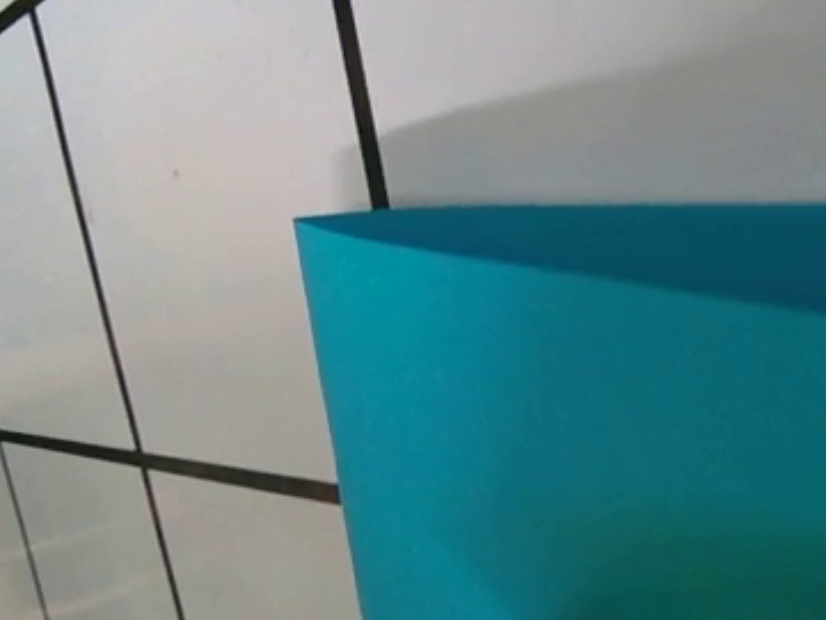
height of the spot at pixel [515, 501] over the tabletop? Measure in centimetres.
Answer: approx. 2 centimeters
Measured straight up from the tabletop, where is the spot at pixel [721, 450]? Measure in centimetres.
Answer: approx. 2 centimeters
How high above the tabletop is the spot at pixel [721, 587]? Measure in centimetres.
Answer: approx. 2 centimeters
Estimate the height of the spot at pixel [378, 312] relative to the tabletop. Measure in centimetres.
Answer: approx. 2 centimeters
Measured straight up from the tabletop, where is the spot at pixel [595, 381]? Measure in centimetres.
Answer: approx. 2 centimeters
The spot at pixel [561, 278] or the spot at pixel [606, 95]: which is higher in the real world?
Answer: the spot at pixel [561, 278]
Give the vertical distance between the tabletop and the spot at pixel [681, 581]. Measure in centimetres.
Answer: approx. 2 centimeters
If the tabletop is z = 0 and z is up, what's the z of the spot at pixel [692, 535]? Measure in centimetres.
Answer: approx. 2 centimeters
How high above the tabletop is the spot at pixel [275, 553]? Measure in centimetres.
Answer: approx. 0 centimeters
